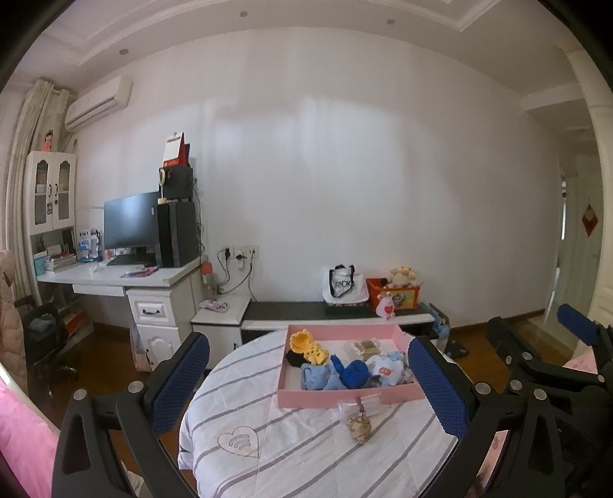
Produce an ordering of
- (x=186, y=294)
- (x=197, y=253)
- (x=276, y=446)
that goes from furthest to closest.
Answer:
(x=197, y=253), (x=186, y=294), (x=276, y=446)

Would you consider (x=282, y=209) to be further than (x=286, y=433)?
Yes

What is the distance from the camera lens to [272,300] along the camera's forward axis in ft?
5.433

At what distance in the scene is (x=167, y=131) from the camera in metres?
1.328

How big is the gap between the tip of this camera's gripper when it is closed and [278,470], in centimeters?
29.1

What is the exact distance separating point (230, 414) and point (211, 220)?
137.8 cm

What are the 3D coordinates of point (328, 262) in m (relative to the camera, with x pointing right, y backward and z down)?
(0.143, -1.602, -0.032)

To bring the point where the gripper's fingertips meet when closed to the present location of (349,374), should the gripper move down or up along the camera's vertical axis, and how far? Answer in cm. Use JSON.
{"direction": "down", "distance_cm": 15.3}

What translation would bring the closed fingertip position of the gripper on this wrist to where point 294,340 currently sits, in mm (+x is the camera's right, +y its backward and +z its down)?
(-27, -362, 120)

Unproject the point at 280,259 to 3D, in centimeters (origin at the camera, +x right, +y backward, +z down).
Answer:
(-17.8, -158.4, -5.7)

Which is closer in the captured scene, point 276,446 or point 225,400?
point 276,446

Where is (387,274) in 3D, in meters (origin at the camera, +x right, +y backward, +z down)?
(0.573, -1.637, 0.044)

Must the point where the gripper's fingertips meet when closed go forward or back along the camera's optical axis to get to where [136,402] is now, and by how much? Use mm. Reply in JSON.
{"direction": "back", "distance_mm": 78}

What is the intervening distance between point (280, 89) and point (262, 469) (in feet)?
6.029

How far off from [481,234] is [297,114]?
5.552 feet

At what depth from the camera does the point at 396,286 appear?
5.189 feet

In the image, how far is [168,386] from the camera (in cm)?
6.6

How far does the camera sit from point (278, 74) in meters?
1.260

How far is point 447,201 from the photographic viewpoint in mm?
1515

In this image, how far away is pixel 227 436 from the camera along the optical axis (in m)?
0.309

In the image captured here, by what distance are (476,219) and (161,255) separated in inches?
88.45

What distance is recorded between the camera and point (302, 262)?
5.232 ft

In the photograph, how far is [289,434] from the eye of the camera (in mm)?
327

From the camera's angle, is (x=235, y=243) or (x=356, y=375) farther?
(x=235, y=243)

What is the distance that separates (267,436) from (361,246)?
1.399m

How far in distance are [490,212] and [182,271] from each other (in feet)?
7.545

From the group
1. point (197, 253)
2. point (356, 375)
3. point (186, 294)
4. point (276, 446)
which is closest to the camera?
point (276, 446)
